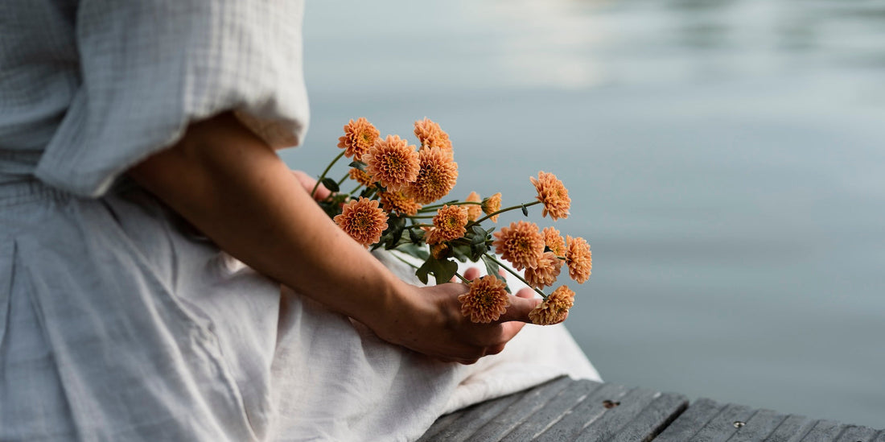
What's the actual width across the orange chrysanthemum near <392, 162>? A rough figure will do.

5 centimetres.

